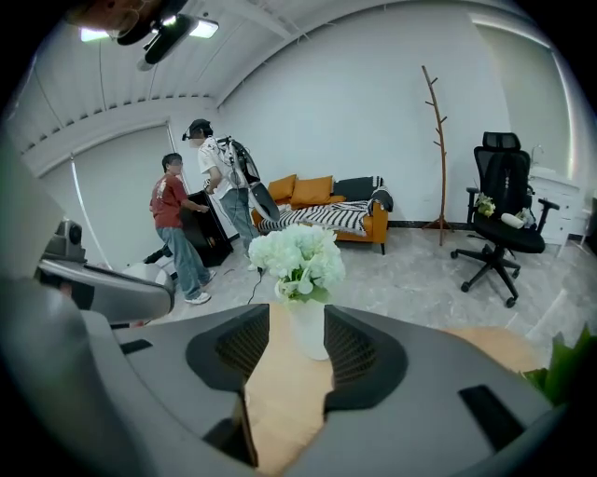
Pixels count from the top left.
Kindly provide the distance between the orange sofa located at (376, 225) and the spot at pixel (226, 236).
[A] 55 cm
[B] 107 cm
[C] 209 cm
Answer:
[C] 209 cm
Kindly provide the distance between the white vase located at (308, 330) and the spot at pixel (180, 269).
[A] 89 cm
[B] 153 cm
Answer:
[B] 153 cm
Kindly provide the distance between the spot at pixel (245, 142) and the spot at pixel (416, 145).
[A] 101 cm
[B] 254 cm
[C] 160 cm
Answer:
[B] 254 cm
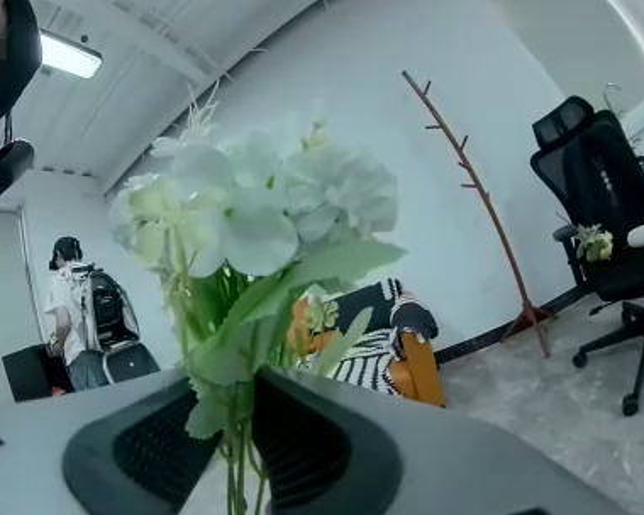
Kindly provide the distance between the spot at pixel (334, 114) and the spot at pixel (417, 310).
[A] 407 cm
[B] 137 cm
[C] 236 cm
[D] 699 cm
Answer:
[B] 137 cm
Kindly provide the distance between the spot at pixel (51, 131) and the spot at pixel (26, 361).
[A] 27 cm
[B] 52 cm
[C] 103 cm
[D] 204 cm
Answer:
[D] 204 cm
Kindly provide the distance between the spot at pixel (60, 197) and the spot at pixel (458, 77).
[A] 257 cm
[B] 121 cm
[C] 374 cm
[D] 176 cm
Answer:
[C] 374 cm
